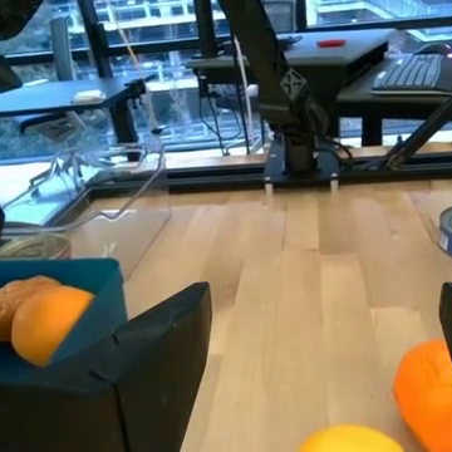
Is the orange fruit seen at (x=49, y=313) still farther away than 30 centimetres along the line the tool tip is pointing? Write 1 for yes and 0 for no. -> 0
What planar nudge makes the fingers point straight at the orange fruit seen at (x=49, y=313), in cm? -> 21.5 to the left and 13.3 down
